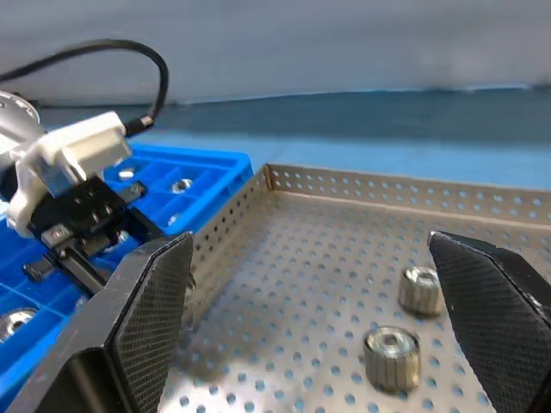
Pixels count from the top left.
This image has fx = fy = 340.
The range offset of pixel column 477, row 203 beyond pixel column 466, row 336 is 0.245m.
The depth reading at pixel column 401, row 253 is 0.306m.
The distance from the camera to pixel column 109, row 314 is 0.060m.
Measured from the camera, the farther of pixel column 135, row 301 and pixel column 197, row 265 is pixel column 197, row 265.
